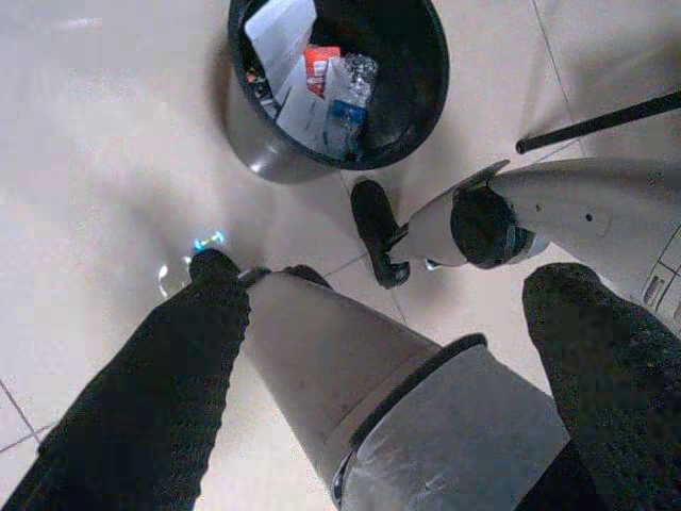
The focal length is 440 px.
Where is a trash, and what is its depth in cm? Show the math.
Location: (317, 55)
Edge pixels: (320, 97), (322, 47)
Size in the image = √((322 − 320)² + (97 − 47)²) = 50 px
Physical size ≈ 7.2 cm
Depth = focal length × physical size ÷ size in the image = 440 × 7.2 ÷ 50 = 63.4 cm
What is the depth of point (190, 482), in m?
0.07
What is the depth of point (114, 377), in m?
0.07
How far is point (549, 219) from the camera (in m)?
0.35
